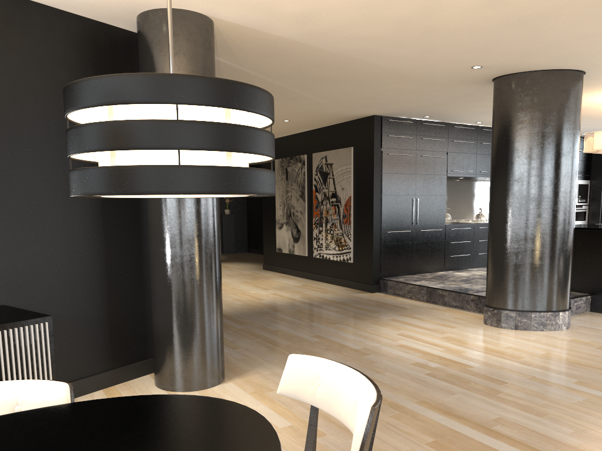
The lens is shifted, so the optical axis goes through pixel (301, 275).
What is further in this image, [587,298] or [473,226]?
[473,226]

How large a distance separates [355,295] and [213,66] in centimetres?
480

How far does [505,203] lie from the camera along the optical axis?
222 inches

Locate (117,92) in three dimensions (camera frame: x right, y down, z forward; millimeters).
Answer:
(-398, -398, 1128)

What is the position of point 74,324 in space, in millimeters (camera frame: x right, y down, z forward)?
(-1652, 360, 3792)

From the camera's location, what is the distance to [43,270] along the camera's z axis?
3.57 metres

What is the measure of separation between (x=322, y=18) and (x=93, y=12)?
161 cm

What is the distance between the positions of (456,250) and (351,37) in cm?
559

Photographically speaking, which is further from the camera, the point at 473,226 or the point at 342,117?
the point at 473,226

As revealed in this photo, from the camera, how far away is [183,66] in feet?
11.9

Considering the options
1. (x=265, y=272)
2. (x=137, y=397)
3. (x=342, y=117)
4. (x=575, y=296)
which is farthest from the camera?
(x=265, y=272)

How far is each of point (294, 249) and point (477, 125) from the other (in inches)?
157

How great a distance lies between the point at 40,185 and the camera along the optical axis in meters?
3.52

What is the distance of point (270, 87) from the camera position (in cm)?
598

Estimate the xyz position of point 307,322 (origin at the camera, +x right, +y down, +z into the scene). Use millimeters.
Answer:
(81, 567, 6185)

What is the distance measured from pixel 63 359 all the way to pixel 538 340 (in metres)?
4.40

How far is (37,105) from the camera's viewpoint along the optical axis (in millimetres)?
3466

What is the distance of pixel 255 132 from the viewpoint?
4.13ft

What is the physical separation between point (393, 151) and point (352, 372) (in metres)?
6.77

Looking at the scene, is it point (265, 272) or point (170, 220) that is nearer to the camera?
point (170, 220)

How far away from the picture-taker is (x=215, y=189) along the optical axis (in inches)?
46.8

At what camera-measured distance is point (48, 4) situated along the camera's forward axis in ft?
11.4

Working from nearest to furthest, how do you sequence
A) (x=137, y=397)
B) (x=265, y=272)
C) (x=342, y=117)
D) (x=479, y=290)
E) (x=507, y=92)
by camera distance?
(x=137, y=397) < (x=507, y=92) < (x=479, y=290) < (x=342, y=117) < (x=265, y=272)
